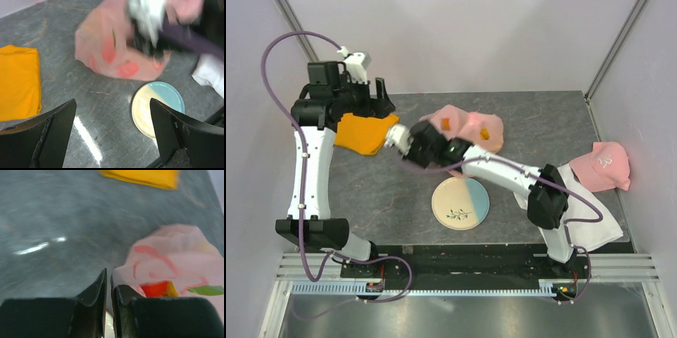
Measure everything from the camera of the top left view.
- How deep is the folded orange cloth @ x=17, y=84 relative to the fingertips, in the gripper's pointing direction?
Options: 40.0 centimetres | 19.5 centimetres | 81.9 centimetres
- 19.5 centimetres
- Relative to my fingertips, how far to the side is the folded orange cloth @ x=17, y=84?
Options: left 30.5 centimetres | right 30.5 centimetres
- left 30.5 centimetres
